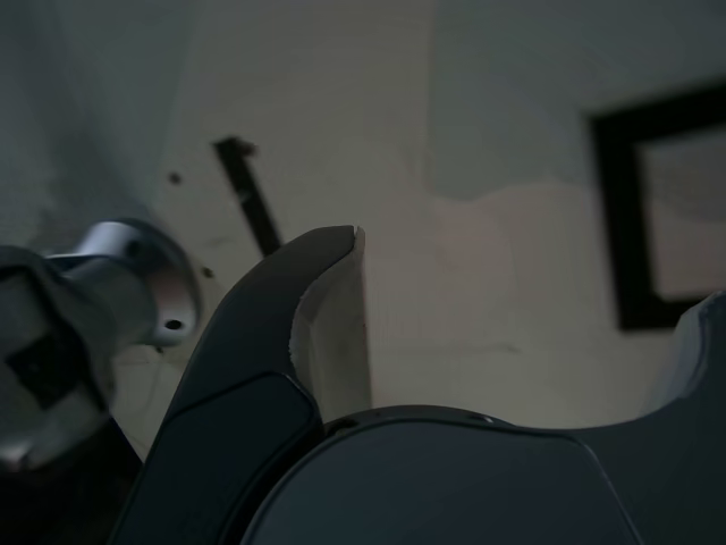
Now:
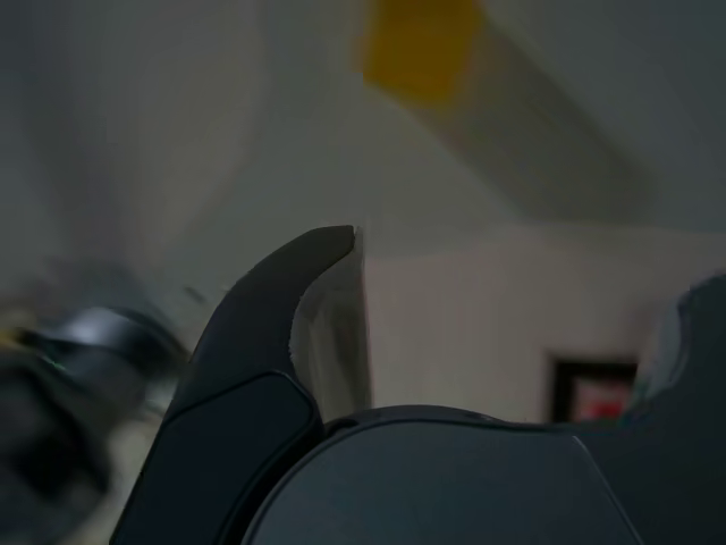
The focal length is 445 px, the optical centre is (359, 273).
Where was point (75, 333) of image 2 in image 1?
[82, 249]
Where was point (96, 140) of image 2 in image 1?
[46, 17]
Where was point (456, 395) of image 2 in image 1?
[481, 216]
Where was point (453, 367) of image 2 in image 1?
[467, 174]
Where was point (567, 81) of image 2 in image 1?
out of view
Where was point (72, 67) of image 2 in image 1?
out of view
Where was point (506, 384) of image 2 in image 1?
[542, 178]
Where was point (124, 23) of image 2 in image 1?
out of view
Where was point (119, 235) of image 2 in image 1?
[95, 127]
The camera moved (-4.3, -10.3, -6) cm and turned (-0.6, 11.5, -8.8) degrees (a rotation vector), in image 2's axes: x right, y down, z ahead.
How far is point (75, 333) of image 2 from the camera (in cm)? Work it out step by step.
Match in image 1: (82, 249)
Lens distortion: small
Without the rotation = (82, 249) rotated by (0.6, -11.5, 8.8) degrees = (-53, 183)
Parallax in y = 183 - 333 = -150 px
Pixels from centre = 183 - 273 = -90 px
Depth = (focal length · move down - pixels from centre · move ahead) / parallax = (445 · (-10.3) - (-90) · (-6)) / (-150) = (-4583.5 - 540) / (-150) = -5123.5 / (-150) = 34.2 cm
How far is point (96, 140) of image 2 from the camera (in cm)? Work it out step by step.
Match in image 1: (46, 17)
Lens distortion: small
Without the rotation = (46, 17) rotated by (0.6, -11.5, 8.8) degrees = (-59, -97)
Parallax in y = -97 - 140 = -237 px
Pixels from centre = -97 - 273 = -370 px
Depth = (focal length · move down - pixels from centre · move ahead) / parallax = (445 · (-10.3) - (-370) · (-6)) / (-237) = (-4583.5 - 2220) / (-237) = -6803.5 / (-237) = 28.7 cm
